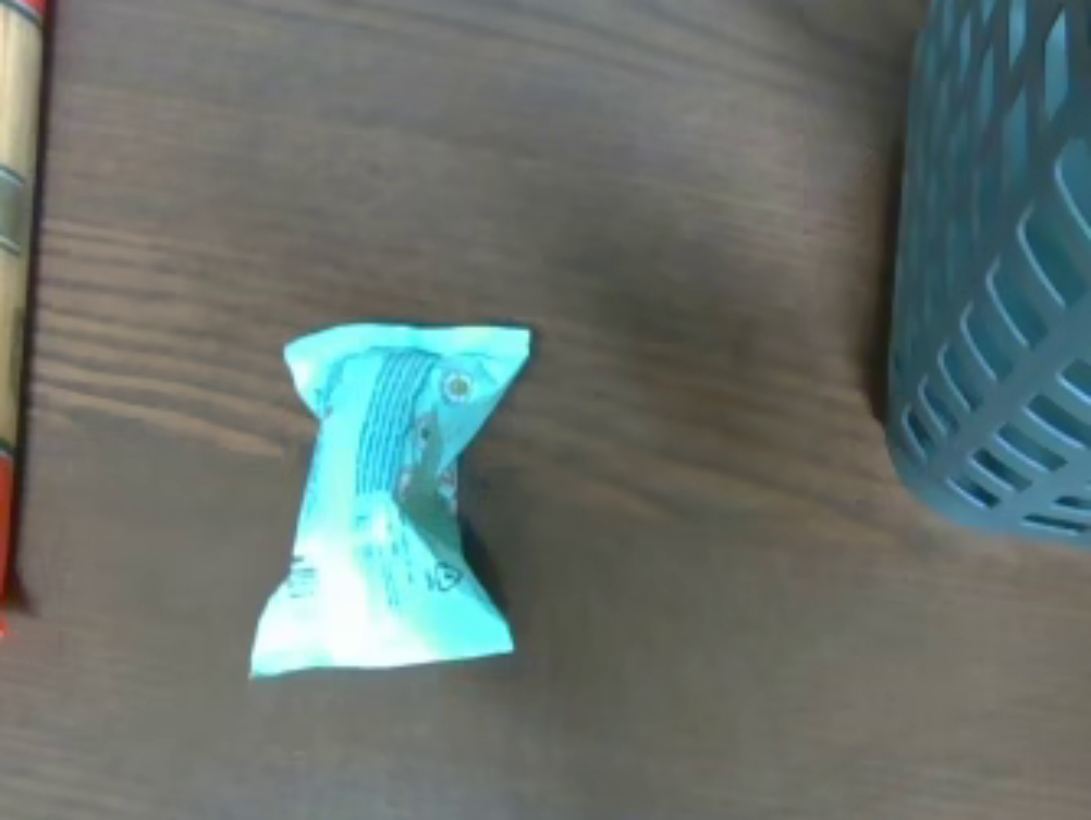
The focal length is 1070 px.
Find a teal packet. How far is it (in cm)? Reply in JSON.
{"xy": [380, 606], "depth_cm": 32.4}
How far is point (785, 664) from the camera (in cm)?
37.0
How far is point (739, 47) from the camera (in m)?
0.45
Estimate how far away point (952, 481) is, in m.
0.34
